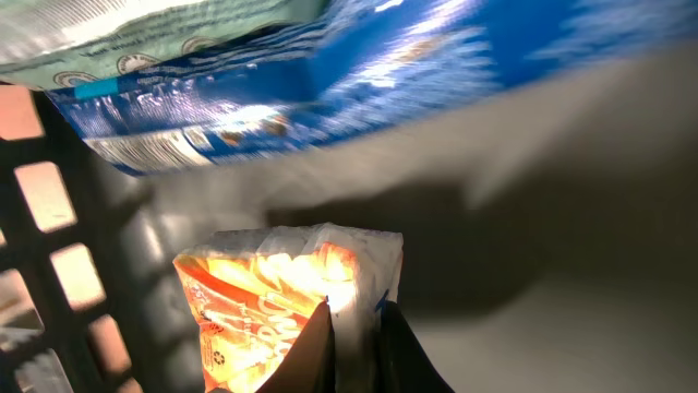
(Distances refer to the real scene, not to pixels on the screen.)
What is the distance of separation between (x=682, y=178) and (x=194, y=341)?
19.9 centimetres

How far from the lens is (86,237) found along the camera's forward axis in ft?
0.48

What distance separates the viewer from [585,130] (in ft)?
0.32

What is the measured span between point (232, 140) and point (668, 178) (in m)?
0.12

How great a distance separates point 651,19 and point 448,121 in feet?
0.16

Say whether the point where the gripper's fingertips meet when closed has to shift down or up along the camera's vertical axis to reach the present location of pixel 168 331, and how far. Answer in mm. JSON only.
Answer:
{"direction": "down", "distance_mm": 32}

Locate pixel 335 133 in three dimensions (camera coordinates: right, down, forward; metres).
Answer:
(-0.004, -0.016, 0.092)

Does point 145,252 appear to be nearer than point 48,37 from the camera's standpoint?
No

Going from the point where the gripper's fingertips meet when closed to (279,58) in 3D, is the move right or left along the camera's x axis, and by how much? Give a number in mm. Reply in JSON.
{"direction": "left", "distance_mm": 18}

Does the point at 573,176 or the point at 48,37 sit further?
the point at 573,176

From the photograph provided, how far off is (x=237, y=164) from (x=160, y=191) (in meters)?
0.04

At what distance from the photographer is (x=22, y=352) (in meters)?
0.13

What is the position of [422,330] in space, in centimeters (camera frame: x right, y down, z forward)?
(2.6, 5.0, 13.2)

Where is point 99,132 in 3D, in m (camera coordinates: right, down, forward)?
(-0.078, -0.020, 0.109)

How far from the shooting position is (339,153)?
0.395ft

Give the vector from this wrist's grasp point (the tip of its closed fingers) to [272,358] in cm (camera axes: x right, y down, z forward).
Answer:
(-2.6, 2.1, 2.4)

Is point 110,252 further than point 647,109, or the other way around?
point 110,252

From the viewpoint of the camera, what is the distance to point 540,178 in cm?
10.3

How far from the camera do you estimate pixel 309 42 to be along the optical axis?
9.2 cm

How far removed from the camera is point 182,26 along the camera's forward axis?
0.08 metres

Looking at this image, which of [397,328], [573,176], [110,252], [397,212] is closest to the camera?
[397,328]

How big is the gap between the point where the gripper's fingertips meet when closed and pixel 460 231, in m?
0.05

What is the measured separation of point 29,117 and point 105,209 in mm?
43

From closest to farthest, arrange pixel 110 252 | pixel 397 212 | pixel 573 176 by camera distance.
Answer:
1. pixel 573 176
2. pixel 397 212
3. pixel 110 252

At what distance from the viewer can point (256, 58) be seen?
0.09 meters

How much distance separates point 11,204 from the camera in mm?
126

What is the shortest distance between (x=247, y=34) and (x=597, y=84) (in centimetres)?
9.2
